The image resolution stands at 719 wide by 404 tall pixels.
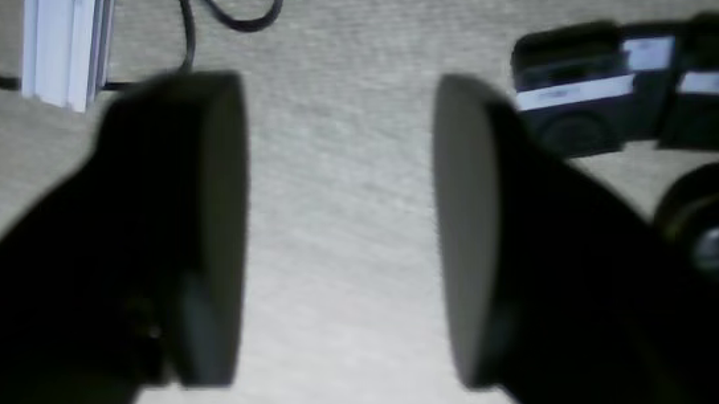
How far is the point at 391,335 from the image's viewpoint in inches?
36.24

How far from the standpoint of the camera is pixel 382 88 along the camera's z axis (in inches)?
28.06

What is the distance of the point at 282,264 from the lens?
33.72 inches

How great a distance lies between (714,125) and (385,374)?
505mm

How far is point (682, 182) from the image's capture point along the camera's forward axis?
755 millimetres

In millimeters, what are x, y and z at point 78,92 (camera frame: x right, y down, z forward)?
(-256, -100, 651)

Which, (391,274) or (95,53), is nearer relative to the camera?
(95,53)

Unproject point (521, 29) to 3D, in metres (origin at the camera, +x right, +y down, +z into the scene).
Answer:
(0.149, -0.159, 0.670)

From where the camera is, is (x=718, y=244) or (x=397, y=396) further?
(x=397, y=396)

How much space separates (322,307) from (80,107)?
15.12 inches

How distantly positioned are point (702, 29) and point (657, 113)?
0.269 ft

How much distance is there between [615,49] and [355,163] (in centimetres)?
27.7

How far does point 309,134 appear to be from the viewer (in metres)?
0.748

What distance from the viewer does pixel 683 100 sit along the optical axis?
25.91 inches

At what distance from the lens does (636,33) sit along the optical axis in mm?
646

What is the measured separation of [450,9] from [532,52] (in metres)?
0.083

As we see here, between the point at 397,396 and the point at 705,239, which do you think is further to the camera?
the point at 397,396

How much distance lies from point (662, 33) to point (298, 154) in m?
0.365

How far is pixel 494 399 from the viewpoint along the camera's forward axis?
3.234ft

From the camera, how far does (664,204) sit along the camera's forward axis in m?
0.776

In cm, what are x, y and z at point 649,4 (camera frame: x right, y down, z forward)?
(25.8, -17.6, 64.9)
